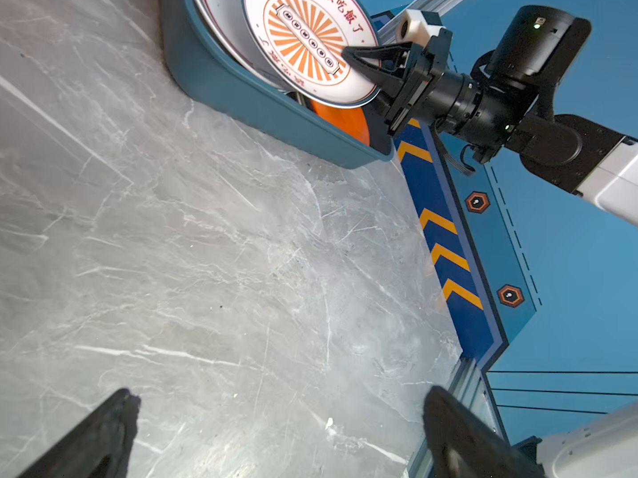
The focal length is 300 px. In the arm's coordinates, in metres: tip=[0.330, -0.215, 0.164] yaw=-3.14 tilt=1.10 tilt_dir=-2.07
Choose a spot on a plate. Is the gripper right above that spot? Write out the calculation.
Plate: pixel (305, 16)
Where the gripper would land: (117, 394)
Gap right in the image ≈ 0.095 m
Gap up in the image ≈ 0.358 m
Image right, in the arm's axes = (cos(yaw), sin(yaw)) = (cos(-3.14), sin(-3.14)) = (-1.000, -0.002)
Image up, in the arm's axes = (-sin(yaw), cos(yaw)) = (0.002, -1.000)
Move = gap right × image right + gap up × image up = 0.095 × (-1.000, -0.002) + 0.358 × (0.002, -1.000) = (-0.094, -0.358) m
Target = tip + move = (0.330, -0.215) + (-0.094, -0.358) = (0.236, -0.573) m
Distance to move = √((-0.094)² + (-0.358)²) = 0.370 m
Lined up (within 0.02 m)? 0.370 ≥ 0.02, so no
